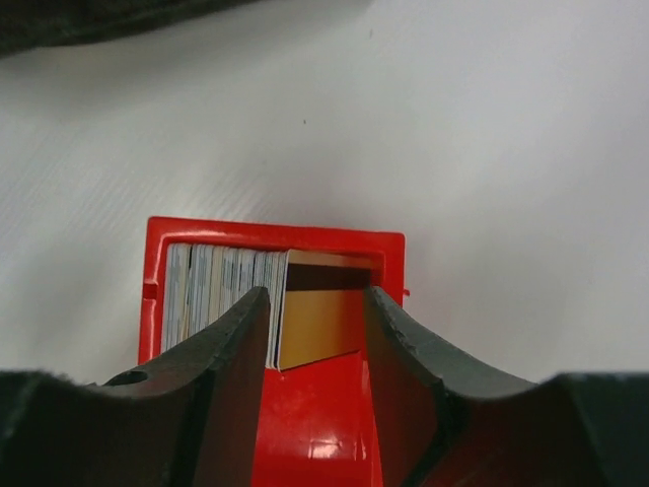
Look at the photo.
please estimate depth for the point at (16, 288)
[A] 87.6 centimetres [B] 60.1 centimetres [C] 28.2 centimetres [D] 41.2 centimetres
C

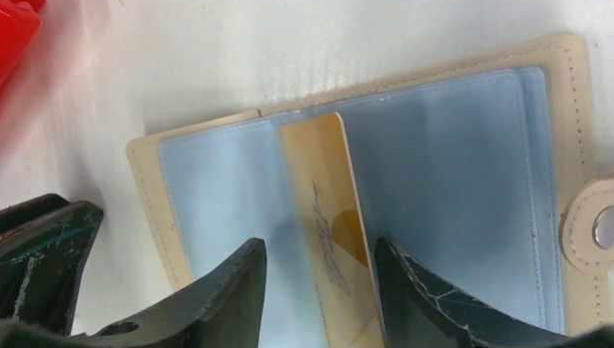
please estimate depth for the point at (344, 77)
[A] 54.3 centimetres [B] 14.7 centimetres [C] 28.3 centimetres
B

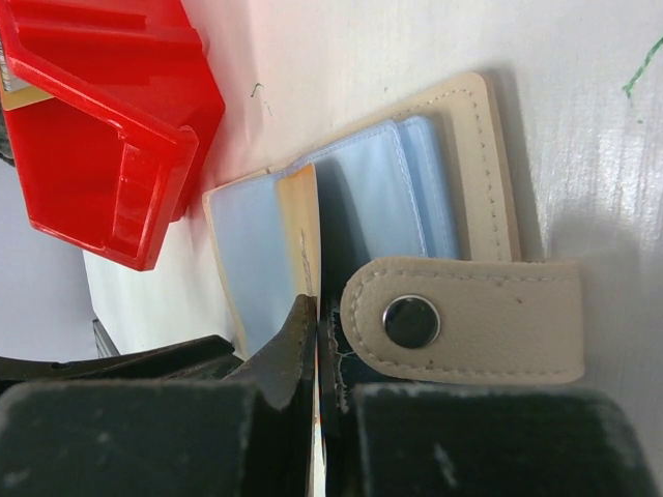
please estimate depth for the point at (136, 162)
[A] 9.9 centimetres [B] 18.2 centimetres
B

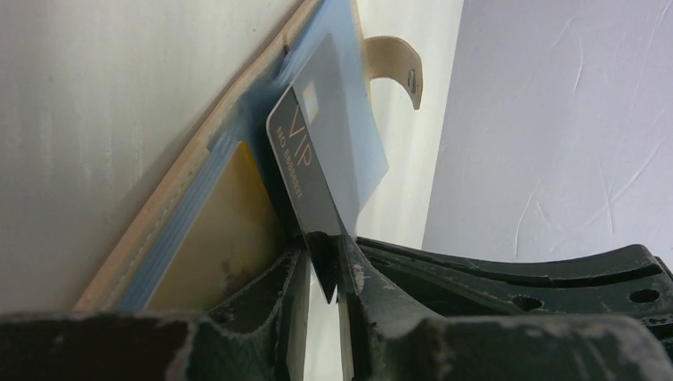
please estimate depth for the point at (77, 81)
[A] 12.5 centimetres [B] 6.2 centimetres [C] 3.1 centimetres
B

